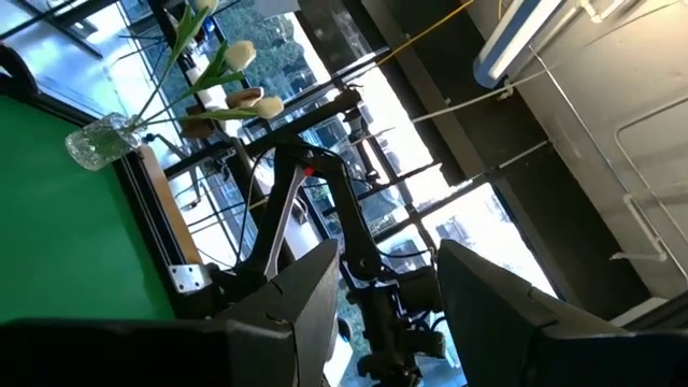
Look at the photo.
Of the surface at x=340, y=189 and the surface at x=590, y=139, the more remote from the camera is the surface at x=590, y=139.
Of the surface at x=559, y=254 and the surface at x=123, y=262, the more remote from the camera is the surface at x=559, y=254.
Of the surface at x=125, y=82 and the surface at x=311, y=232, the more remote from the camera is the surface at x=125, y=82.
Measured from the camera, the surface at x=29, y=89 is 0.48 metres away.
